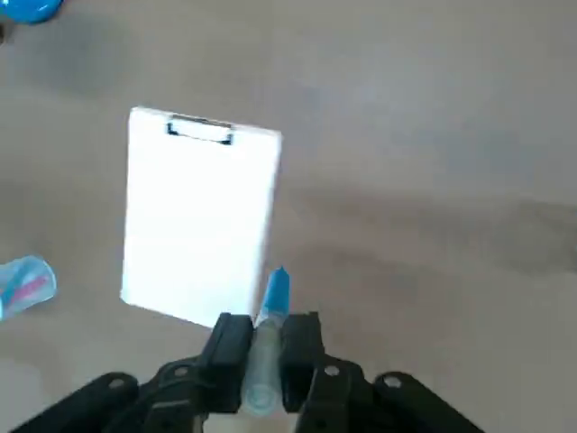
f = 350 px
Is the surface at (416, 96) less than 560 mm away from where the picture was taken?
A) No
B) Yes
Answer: B
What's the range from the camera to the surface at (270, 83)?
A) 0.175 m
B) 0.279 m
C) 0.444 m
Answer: C
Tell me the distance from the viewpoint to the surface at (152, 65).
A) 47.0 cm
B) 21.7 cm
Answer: A
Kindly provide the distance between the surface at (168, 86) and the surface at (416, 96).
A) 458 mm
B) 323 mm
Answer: B
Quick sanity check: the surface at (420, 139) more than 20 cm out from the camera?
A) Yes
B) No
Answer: A
